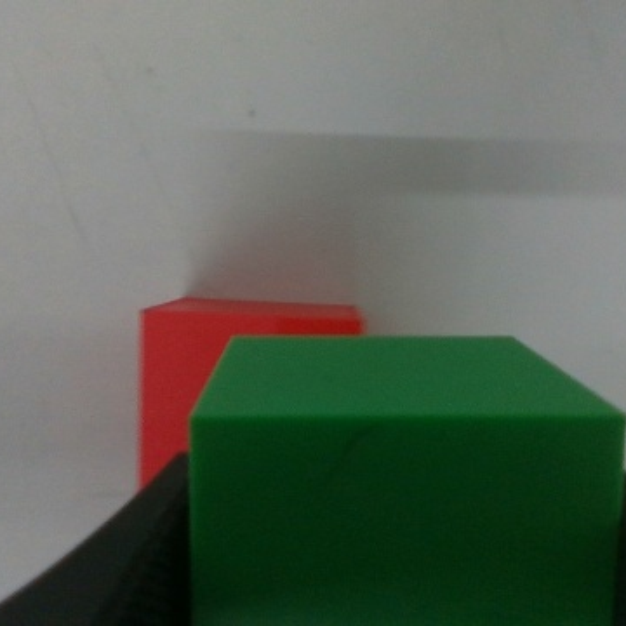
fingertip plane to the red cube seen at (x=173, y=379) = 76 millimetres
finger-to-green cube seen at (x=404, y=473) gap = 26 millimetres
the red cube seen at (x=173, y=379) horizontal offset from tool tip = 49 millimetres left
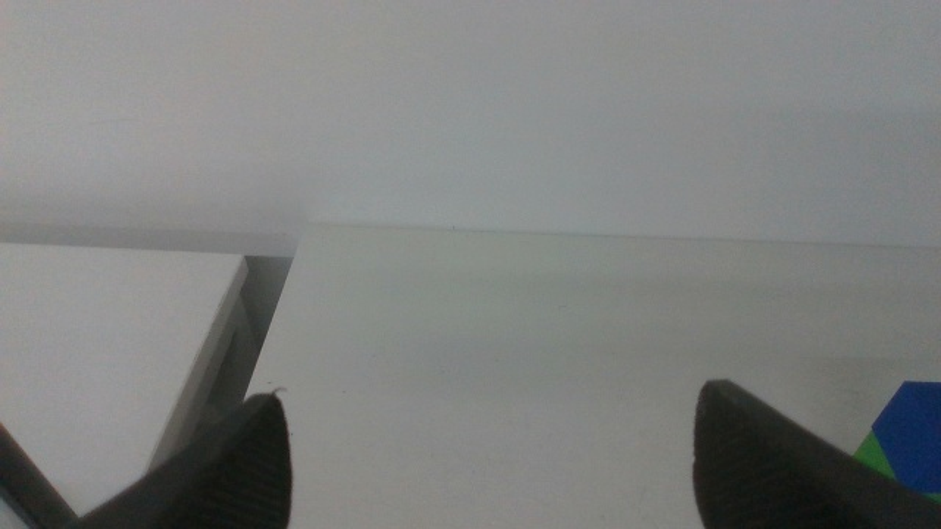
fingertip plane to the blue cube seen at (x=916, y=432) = 245 millimetres
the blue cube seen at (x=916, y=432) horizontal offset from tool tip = 270 millimetres right
